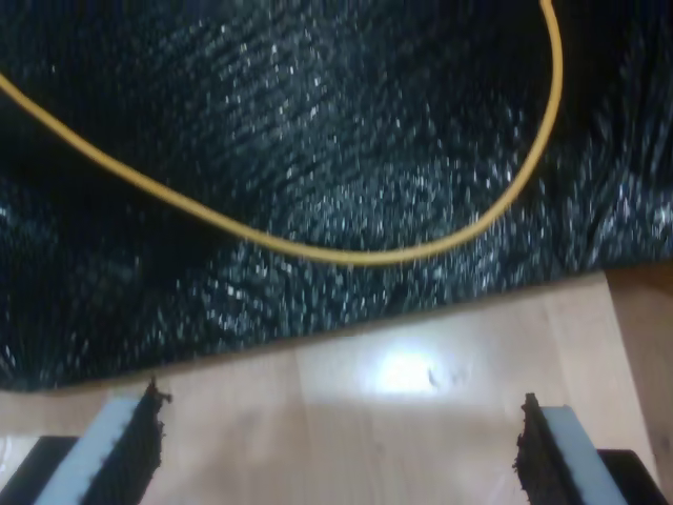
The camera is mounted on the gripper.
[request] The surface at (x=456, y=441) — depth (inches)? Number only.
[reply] 14.0
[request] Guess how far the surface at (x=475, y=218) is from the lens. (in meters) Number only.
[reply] 0.370
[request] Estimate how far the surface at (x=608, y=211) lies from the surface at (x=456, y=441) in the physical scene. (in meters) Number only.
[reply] 0.156
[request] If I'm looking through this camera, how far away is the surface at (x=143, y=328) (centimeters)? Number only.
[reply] 36.2
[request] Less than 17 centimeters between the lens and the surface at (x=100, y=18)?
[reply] no
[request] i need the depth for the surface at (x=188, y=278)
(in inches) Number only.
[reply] 14.5
